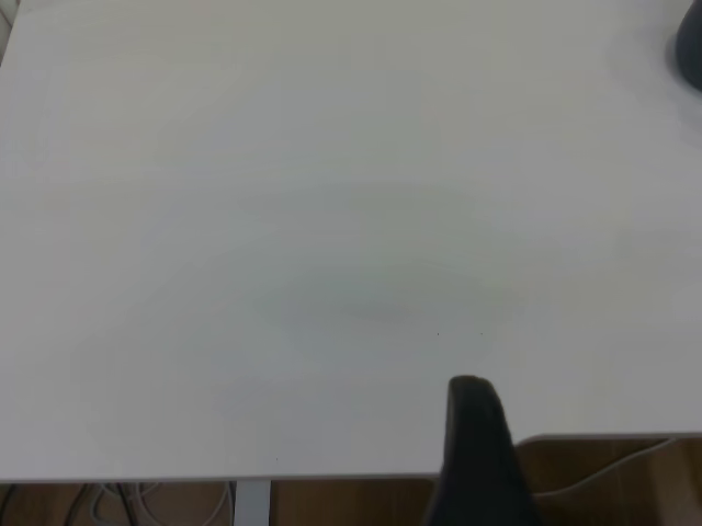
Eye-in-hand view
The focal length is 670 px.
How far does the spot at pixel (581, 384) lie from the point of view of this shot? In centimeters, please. approximately 47.4 centimeters
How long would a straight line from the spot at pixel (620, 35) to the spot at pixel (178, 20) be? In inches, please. approximately 15.9 inches
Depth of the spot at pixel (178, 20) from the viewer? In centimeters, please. approximately 63.3 centimeters
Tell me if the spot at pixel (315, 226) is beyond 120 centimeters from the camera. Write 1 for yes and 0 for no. 0
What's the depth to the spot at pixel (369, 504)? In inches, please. approximately 45.2 inches
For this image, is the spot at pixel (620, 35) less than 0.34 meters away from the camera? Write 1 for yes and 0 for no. 0
